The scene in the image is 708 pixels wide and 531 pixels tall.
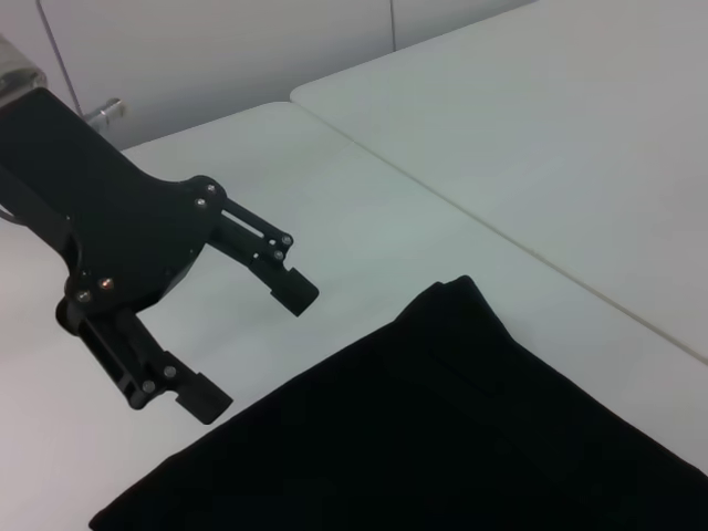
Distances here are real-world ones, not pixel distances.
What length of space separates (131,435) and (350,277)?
18.5 cm

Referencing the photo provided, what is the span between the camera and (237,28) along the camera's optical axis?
2.537ft

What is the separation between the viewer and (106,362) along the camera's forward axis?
0.282 m

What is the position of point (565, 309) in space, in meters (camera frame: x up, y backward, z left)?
(-0.028, -0.444, -0.135)

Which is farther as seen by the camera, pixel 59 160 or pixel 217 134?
pixel 217 134

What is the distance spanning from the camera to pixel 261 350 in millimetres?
444

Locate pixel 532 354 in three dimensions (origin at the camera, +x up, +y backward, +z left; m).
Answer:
(-0.054, -0.413, -0.106)

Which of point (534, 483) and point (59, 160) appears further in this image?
point (534, 483)

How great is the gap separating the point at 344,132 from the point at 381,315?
0.294 meters

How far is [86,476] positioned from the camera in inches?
14.94

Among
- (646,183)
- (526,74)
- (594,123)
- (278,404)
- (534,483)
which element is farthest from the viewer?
(526,74)

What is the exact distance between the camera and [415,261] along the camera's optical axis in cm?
50.4

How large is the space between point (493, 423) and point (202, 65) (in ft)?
1.887

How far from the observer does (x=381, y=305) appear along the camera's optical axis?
1.531 feet

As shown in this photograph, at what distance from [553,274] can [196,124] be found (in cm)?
50.7

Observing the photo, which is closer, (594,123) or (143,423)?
(143,423)

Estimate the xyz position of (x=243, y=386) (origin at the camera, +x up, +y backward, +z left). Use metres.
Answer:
(-0.075, -0.419, 0.073)

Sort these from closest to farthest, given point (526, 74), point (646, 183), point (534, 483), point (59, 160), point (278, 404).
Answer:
point (59, 160) < point (534, 483) < point (278, 404) < point (646, 183) < point (526, 74)

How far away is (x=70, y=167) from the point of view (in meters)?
0.276

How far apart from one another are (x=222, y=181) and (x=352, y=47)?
0.318 m

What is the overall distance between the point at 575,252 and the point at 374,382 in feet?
0.618

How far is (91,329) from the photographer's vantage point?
0.277 m

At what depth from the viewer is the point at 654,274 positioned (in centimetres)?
46.2
